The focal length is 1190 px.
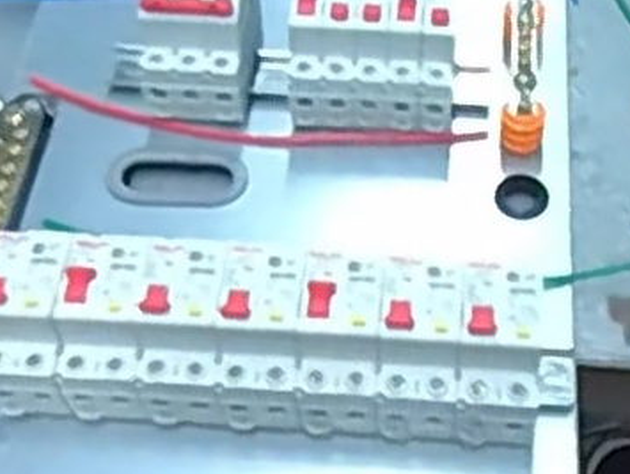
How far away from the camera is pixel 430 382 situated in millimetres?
537

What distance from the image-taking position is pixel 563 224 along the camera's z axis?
65.0 centimetres

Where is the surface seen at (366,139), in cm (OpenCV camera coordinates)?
(2.9, -5.6, 68.0)

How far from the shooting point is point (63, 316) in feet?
1.784

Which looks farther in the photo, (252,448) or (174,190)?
(174,190)

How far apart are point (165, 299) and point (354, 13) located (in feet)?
0.667

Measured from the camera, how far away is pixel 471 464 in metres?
0.566

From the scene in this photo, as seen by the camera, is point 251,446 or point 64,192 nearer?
point 251,446

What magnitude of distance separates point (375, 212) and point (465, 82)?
0.355ft

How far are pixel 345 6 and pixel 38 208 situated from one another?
0.197 m

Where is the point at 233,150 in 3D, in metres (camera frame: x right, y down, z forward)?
(-0.046, -0.050, 0.682)

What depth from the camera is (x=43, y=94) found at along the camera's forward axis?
0.700 m

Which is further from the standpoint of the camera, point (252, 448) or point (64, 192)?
point (64, 192)

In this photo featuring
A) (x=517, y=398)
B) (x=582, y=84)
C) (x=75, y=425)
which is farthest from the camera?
(x=582, y=84)

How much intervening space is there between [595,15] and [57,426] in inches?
16.41

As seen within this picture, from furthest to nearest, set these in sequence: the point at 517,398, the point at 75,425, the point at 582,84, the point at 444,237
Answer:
the point at 582,84
the point at 444,237
the point at 75,425
the point at 517,398

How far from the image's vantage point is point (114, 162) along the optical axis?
67.6cm

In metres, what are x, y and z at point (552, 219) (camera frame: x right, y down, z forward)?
(0.131, -0.010, 0.650)

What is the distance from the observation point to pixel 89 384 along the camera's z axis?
1.835 feet

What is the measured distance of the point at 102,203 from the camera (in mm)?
661

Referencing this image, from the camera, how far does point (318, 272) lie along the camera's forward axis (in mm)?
544

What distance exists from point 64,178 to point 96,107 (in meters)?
0.050

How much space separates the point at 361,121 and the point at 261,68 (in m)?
0.080
